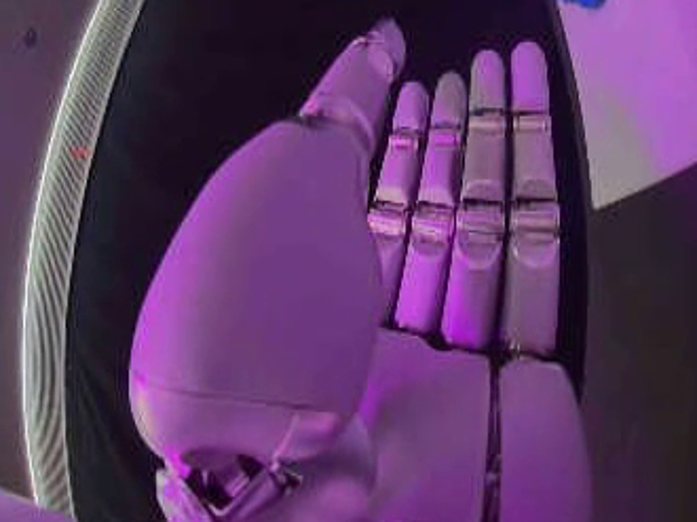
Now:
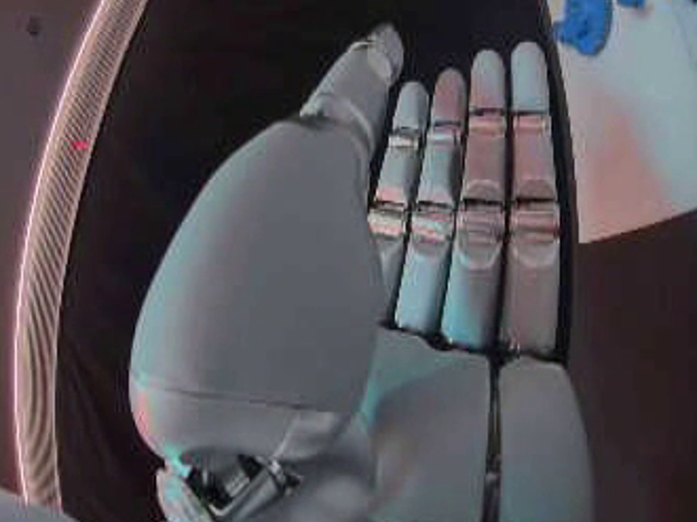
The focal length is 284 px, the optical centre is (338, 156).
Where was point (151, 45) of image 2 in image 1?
[147, 47]
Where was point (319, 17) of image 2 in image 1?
[314, 6]
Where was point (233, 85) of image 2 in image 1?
[229, 80]
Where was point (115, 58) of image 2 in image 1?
[112, 63]
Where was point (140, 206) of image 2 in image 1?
[140, 208]
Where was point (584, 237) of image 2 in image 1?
[597, 201]
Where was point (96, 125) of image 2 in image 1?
[95, 131]
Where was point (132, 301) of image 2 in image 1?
[135, 305]
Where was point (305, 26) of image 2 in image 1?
[300, 16]
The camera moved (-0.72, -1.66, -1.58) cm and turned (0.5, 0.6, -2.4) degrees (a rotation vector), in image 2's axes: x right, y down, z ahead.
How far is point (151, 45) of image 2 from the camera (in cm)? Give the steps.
Same point in image 1: (147, 47)
Lens distortion: too large to triangulate
Estimated depth ≈ 107.5 cm
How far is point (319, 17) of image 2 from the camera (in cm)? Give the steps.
Same point in image 1: (314, 6)
Lens distortion: too large to triangulate
Estimated depth ≈ 73.8 cm
